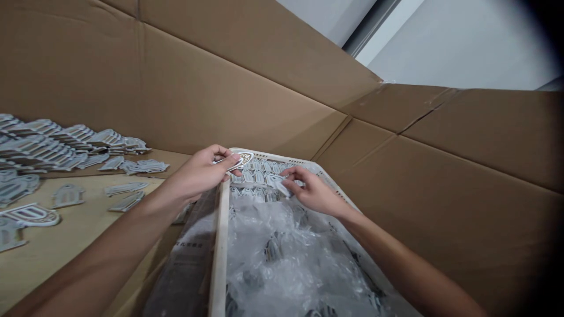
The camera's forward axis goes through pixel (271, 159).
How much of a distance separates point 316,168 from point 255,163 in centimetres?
28.7

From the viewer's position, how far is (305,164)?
0.637 metres

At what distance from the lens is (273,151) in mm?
712

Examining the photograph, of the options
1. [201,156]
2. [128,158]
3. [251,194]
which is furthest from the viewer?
[128,158]

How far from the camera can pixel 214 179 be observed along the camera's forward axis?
7.43 inches

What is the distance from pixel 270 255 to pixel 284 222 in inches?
3.13

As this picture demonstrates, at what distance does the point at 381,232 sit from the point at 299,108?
539mm

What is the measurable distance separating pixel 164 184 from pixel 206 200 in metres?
0.283

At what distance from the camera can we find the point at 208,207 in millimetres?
402

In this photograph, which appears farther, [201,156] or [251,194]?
[251,194]

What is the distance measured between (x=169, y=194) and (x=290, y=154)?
1.971 ft

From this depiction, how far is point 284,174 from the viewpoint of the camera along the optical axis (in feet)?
1.034

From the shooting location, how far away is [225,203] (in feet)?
0.939

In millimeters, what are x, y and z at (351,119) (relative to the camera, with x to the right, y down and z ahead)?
(342, -228, 599)

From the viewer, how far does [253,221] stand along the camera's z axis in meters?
0.267

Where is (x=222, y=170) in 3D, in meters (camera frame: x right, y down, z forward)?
(-0.071, 0.021, 0.202)

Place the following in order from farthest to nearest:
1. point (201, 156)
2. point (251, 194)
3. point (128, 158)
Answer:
point (128, 158), point (251, 194), point (201, 156)

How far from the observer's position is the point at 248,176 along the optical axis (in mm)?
441

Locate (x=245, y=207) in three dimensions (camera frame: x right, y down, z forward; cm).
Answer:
(-6.3, 15.3, 33.4)

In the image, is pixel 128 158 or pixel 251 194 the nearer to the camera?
pixel 251 194

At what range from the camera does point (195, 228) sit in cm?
33.7

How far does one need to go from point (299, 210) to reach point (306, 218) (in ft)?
0.177
